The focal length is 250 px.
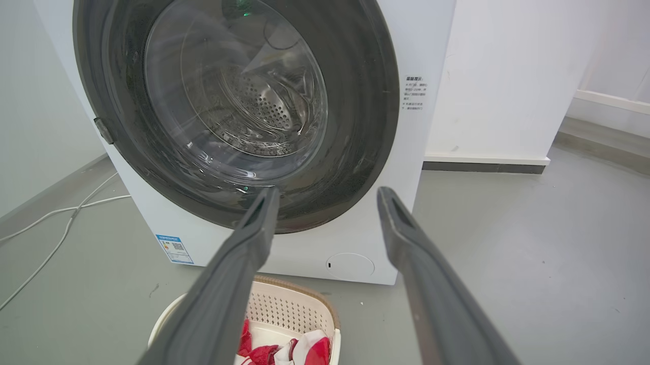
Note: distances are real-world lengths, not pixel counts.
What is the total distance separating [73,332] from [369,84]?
2.900 feet

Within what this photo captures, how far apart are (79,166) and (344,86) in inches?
57.87

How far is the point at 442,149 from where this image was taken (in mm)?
1083

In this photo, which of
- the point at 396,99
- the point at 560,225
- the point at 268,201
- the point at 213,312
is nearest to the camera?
the point at 213,312

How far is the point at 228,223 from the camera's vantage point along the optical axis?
1.682 ft

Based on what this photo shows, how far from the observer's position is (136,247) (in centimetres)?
81.9

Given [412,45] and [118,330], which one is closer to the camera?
[412,45]

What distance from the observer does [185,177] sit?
0.480 m

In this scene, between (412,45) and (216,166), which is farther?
(216,166)

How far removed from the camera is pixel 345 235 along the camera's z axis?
1.792ft

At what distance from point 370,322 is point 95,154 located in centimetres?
149.8

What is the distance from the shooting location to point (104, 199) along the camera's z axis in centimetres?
106.4

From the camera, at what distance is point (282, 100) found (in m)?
0.436

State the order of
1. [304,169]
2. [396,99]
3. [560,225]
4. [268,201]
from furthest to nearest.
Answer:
[560,225] → [304,169] → [396,99] → [268,201]

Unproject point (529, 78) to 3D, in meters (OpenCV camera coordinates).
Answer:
(0.735, -0.363, 0.864)

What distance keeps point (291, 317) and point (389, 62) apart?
0.523 m

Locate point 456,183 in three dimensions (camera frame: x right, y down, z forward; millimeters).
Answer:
(555, 16, 1037)

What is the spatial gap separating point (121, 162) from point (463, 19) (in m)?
1.047

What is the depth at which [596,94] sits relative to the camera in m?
1.065

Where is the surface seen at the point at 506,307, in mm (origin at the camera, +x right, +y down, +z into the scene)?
(450, 314, 597)

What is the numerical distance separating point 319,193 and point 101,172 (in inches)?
55.05

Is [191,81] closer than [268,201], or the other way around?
[268,201]

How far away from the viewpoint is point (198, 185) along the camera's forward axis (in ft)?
1.599
